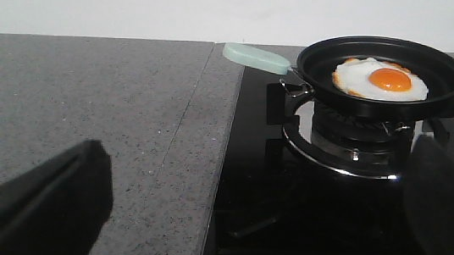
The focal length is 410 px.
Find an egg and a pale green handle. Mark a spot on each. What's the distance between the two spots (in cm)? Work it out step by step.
Egg: at (369, 78), depth ~ 42.7 cm
Pale green handle: at (241, 54), depth ~ 36.8 cm
Gap across the image ~ 12.9 cm
Depth gap = 42.7 - 36.8 = 5.9 cm
Distance = sqrt(gap across the image**2 + depth gap**2) = sqrt(12.9**2 + 5.9**2) = 14.2 cm
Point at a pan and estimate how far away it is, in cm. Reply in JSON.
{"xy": [443, 74], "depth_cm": 44.0}
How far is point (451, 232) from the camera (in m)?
0.088
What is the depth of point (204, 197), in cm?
37.2
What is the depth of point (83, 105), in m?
0.514
